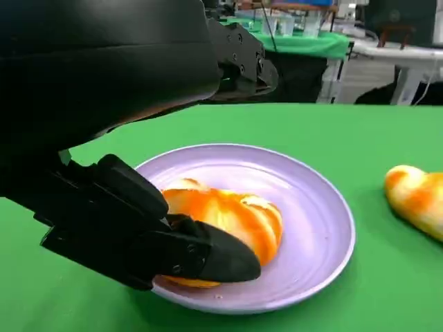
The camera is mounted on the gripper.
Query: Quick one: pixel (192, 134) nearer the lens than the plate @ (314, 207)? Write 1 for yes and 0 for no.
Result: 0
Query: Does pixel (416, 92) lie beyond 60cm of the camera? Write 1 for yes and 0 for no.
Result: 1
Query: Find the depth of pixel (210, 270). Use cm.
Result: 12.7cm
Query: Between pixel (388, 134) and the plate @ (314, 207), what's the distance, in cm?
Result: 26.1cm
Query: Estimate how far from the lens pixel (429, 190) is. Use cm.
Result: 23.1cm
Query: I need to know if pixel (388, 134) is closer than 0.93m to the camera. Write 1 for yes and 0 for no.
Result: 1
